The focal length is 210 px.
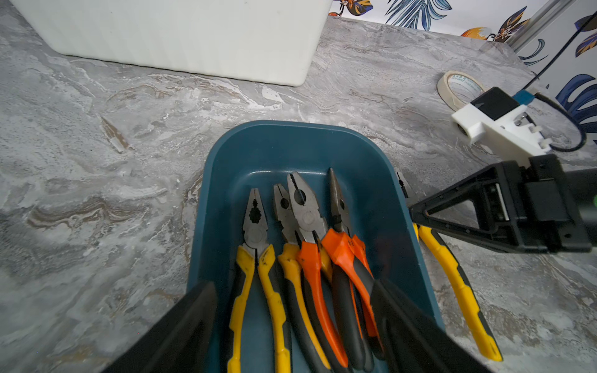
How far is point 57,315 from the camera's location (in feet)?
0.496

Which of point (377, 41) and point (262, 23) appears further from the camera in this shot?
point (377, 41)

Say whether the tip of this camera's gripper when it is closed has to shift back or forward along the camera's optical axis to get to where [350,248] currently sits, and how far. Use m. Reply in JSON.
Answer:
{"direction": "forward", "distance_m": 0.076}

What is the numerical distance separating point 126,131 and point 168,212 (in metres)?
0.103

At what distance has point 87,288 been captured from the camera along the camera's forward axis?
16.1 cm

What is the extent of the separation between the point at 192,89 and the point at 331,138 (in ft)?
0.621

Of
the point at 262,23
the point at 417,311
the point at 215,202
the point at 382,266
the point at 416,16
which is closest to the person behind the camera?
the point at 417,311

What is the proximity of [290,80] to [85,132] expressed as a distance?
0.783 feet

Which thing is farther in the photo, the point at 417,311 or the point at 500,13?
the point at 500,13

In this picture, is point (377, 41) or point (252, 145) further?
point (377, 41)

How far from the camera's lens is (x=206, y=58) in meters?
0.253

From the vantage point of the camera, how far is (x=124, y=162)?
210 millimetres

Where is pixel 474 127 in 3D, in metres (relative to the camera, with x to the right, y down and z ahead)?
(0.177, -0.043, 0.204)

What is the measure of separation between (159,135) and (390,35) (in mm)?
474

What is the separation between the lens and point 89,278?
0.164 meters

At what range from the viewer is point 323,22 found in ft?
0.743

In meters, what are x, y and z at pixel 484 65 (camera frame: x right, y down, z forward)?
(0.427, -0.229, 0.466)

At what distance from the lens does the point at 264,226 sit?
7.58 inches

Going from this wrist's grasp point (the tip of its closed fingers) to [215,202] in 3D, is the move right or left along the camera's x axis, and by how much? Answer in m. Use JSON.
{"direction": "left", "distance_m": 0.062}

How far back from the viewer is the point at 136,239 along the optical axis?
18.2 centimetres

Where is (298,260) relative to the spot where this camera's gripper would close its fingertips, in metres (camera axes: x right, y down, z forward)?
(0.003, 0.015, 0.077)

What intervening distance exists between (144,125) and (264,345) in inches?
9.36

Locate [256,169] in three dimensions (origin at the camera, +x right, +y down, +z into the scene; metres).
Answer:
(-0.040, -0.006, 0.228)

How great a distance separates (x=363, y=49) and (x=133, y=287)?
462mm

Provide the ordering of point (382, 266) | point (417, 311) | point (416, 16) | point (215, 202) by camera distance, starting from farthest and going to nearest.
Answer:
point (416, 16) → point (382, 266) → point (215, 202) → point (417, 311)

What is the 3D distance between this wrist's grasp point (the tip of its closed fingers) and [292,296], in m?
0.082

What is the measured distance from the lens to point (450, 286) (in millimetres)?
220
